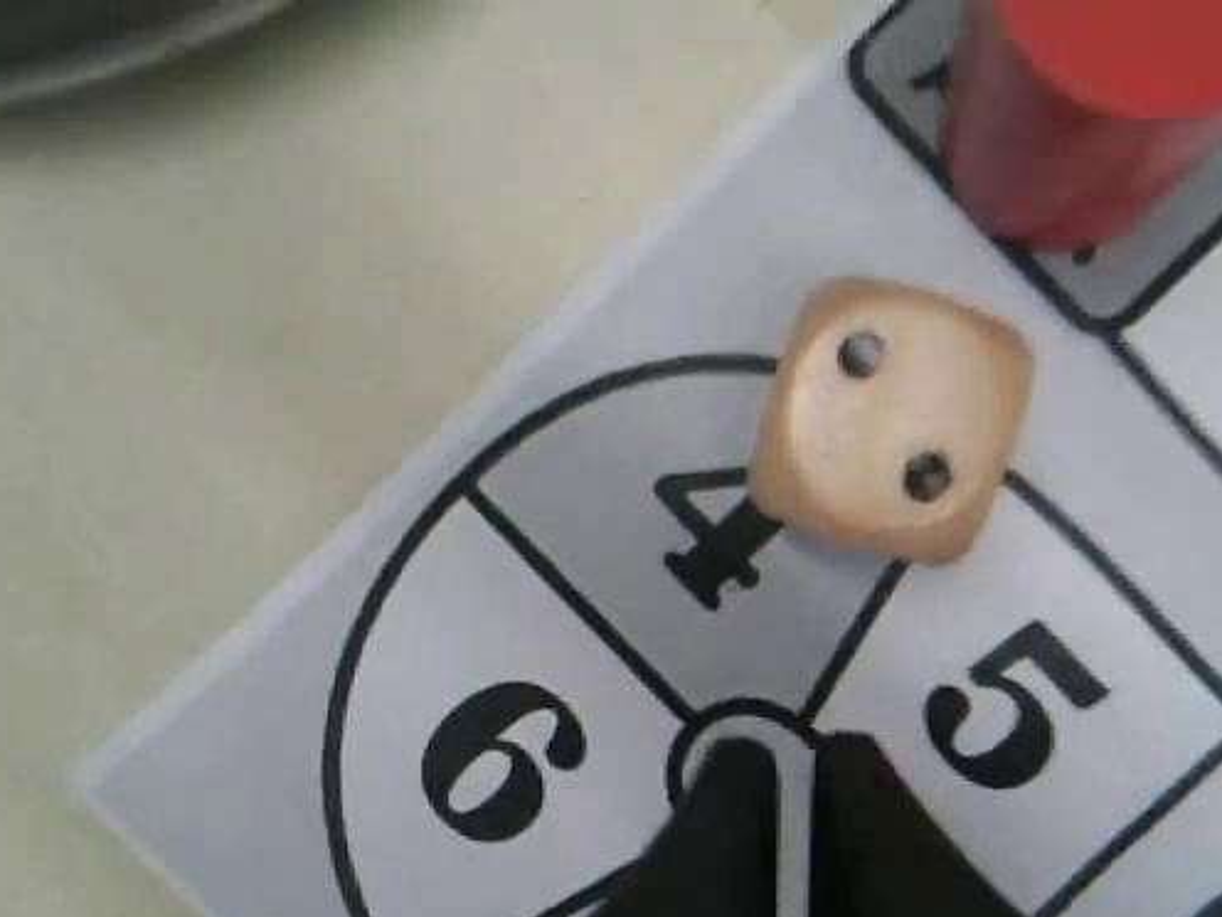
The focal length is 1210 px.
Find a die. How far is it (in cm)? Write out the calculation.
Pixel: (900, 393)
Opposite edges: (850, 546), (934, 293)
Size in the image = √((934 − 850)² + (546 − 293)²) = 267 px
Physical size ≈ 3.1 cm
Depth = focal length × physical size / size in the image = 1210 × 3.1 / 267 = 14.0 cm
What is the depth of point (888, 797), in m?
0.10
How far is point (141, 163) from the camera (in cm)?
17.4
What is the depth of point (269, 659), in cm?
17.5
